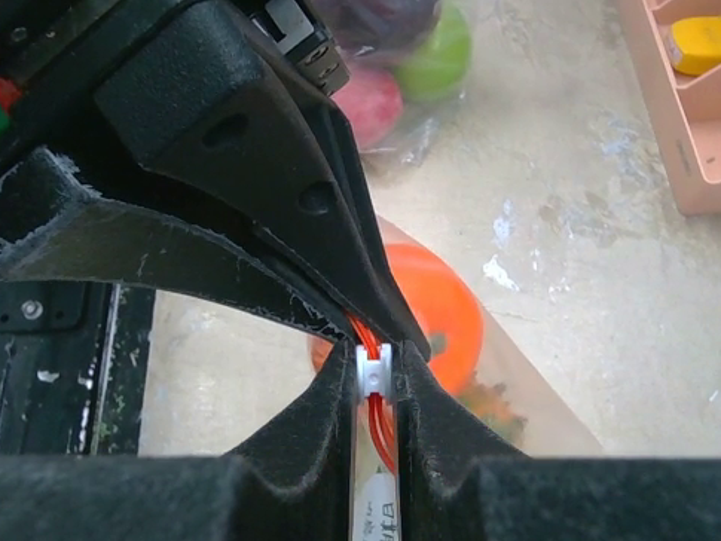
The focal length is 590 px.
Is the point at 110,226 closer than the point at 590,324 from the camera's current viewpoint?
Yes

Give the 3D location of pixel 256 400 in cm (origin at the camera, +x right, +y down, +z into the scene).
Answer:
(-6.9, 8.7, 38.9)

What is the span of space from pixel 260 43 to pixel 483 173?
0.37m

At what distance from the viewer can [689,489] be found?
1.27 inches

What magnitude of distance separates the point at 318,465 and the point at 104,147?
0.190ft

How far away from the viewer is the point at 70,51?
0.270ft

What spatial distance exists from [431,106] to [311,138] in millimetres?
358

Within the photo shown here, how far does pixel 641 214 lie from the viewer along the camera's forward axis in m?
0.42

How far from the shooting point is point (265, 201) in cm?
11.0

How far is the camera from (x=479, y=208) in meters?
0.43

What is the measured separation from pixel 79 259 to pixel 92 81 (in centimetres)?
2.9

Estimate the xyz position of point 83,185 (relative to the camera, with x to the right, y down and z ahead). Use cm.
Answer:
(-4.0, -1.2, 8.6)

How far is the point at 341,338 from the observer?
15.3 cm

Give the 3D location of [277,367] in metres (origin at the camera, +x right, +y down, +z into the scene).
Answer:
(-0.056, 0.066, 0.397)

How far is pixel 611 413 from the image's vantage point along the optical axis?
0.36 meters

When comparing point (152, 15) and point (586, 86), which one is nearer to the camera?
point (152, 15)

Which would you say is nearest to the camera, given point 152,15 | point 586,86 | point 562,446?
point 152,15

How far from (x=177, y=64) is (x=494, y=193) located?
1.253ft

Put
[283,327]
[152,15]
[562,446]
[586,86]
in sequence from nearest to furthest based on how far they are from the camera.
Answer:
[152,15]
[562,446]
[283,327]
[586,86]

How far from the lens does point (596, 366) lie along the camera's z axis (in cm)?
37.7

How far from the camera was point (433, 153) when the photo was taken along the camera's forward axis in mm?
460

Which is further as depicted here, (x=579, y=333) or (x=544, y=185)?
(x=544, y=185)

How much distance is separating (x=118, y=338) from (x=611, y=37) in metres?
0.47
